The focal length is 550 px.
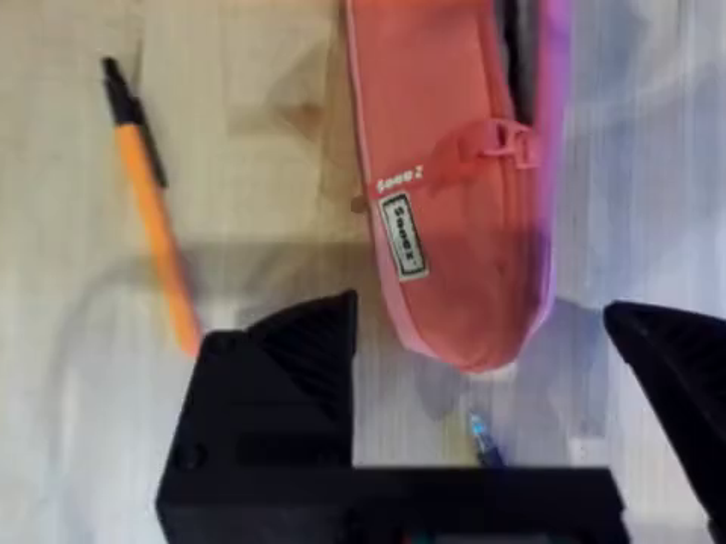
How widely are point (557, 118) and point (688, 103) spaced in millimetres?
141

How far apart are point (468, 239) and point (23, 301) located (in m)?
0.20

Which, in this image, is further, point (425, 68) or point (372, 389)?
point (372, 389)

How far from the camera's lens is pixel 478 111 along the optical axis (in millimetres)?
190

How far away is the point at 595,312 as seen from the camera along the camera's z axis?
0.28 metres

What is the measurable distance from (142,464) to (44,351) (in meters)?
0.07

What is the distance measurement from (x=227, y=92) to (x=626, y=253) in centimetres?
21.5

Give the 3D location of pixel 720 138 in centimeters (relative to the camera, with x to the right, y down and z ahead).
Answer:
(18.7, -7.0, 29.0)

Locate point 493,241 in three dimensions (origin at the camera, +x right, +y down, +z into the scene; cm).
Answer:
(4.6, -1.1, 19.5)

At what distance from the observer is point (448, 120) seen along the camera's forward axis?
0.20m

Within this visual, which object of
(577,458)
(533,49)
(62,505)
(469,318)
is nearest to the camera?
(533,49)

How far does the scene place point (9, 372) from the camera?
251mm

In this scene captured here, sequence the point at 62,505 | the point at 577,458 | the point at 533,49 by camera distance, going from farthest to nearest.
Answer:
the point at 577,458 > the point at 62,505 > the point at 533,49

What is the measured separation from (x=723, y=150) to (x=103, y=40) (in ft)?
1.04

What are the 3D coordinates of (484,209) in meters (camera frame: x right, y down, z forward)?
(0.043, -0.022, 0.193)

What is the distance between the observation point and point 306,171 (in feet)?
0.88

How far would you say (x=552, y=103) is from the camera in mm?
196

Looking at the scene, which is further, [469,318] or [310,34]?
[310,34]

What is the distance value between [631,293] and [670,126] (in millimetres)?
91

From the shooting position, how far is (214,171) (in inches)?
10.45

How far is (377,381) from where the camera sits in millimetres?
265

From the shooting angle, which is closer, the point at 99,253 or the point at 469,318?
the point at 469,318

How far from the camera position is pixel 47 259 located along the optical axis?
10.08 inches
